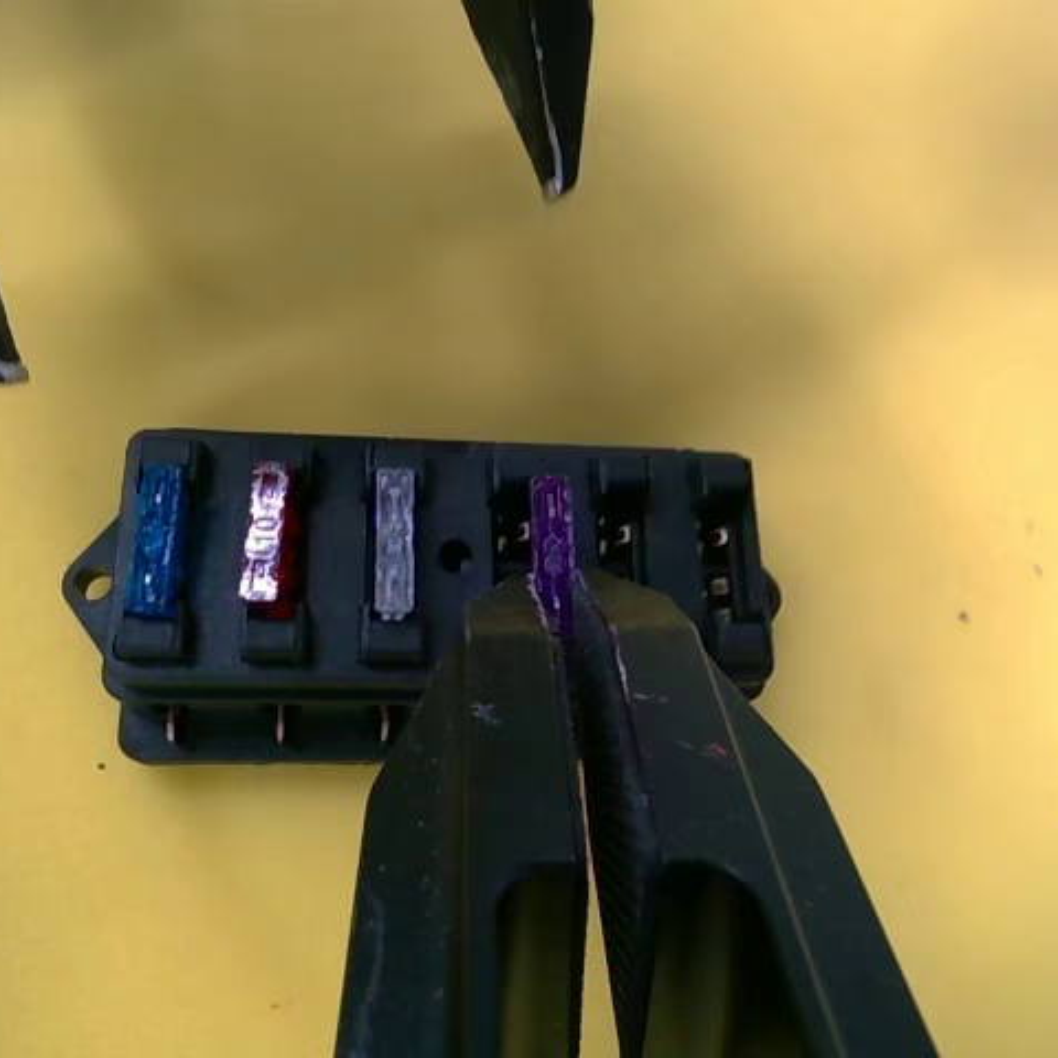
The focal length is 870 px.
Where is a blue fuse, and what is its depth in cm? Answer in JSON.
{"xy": [162, 512], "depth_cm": 11.9}
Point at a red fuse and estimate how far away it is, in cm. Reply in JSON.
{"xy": [270, 585], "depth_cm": 11.8}
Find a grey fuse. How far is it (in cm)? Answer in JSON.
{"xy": [393, 479], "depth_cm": 12.6}
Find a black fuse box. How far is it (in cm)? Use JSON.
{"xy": [217, 673], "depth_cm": 11.6}
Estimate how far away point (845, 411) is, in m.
0.163
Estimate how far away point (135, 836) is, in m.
0.125
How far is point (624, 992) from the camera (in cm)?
6.6
